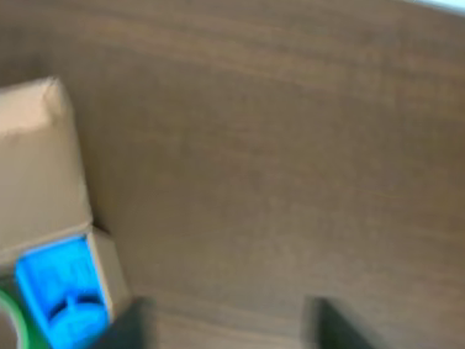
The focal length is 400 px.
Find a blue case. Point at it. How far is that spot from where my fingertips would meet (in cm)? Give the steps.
Where the fingertips would meet: pixel (231, 315), depth ≈ 9.5 cm
Blue case: pixel (61, 289), depth ≈ 29.5 cm
Forward = object depth - fingertip depth = 29.5 - 9.5 = 20.0 cm
Right of the fingertips ≈ -12.6 cm
Down from the fingertips ≈ 5.4 cm
Distance = √(forward² + right² + down²) = √(20.0² + (-12.6)² + 5.4²) = 24.2 cm
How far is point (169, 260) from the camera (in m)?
0.38
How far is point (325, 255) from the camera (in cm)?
40.5
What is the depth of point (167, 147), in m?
0.41
